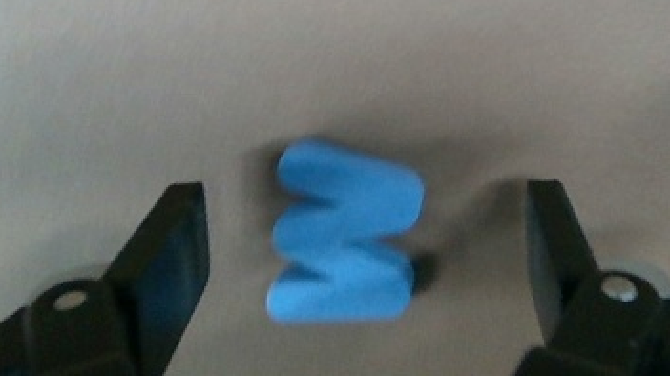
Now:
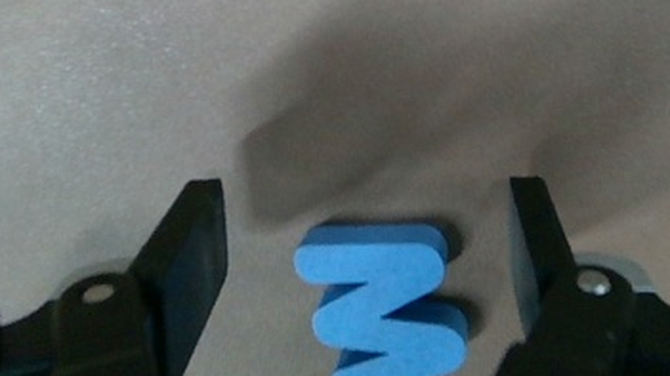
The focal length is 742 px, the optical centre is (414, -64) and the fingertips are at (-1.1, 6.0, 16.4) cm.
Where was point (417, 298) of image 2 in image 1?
[386, 234]
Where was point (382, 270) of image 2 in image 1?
[359, 197]
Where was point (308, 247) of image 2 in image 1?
[283, 159]
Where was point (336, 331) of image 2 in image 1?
[296, 245]
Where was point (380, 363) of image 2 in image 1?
[325, 288]
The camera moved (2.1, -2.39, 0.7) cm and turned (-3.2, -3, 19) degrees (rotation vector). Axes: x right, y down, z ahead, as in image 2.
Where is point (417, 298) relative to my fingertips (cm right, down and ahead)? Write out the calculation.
Match in image 1: (386, 234)
Lens distortion: small
With the camera's turn undone = (386, 234) rotated by (3.2, 3, -19) degrees = (514, 175)
Parallax in y = 175 - 298 = -123 px
Pixels from centre = 175 - (-64) = 239 px
Depth = (focal length * move down - pixels from centre * move ahead) / parallax = (742 * (-2.39) - 239 * 0.7) / (-123) = (-1773.38 - 167.3) / (-123) = -1940.68 / (-123) = 15.8 cm
Right of the camera = (x - centre x) * depth / focal length = (417 - 414) * 15.8 / 742 = 0.1 cm
Down from the camera = (y - centre y) * depth / focal length = (298 - (-64)) * 15.8 / 742 = 7.7 cm
From the fingertips = (right, down, depth) - fingertips = (0.1, 7.7, 15.8) - (-1.1, 6.0, 16.4) = (1.2, 1.7, -0.6) cm
Is that point where the fingertips would close? maybe
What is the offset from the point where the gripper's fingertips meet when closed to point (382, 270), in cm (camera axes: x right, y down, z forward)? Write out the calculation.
Match in image 1: (359, 197)
Lens distortion: small
With the camera's turn undone = (359, 197) rotated by (3.2, 3, -19) degrees = (478, 149)
Parallax in y = 149 - 270 = -121 px
Pixels from centre = 149 - (-64) = 213 px
Depth = (focal length * move down - pixels from centre * move ahead) / parallax = (742 * (-2.39) - 213 * 0.7) / (-121) = (-1773.38 - 149.1) / (-121) = -1922.48 / (-121) = 15.9 cm
Right of the camera = (x - centre x) * depth / focal length = (382 - 414) * 15.9 / 742 = -0.7 cm
Down from the camera = (y - centre y) * depth / focal length = (270 - (-64)) * 15.9 / 742 = 7.2 cm
From the fingertips = (right, down, depth) - fingertips = (-0.7, 7.2, 15.9) - (-1.1, 6.0, 16.4) = (0.4, 1.2, -0.5) cm
Is that point where the fingertips would close? maybe
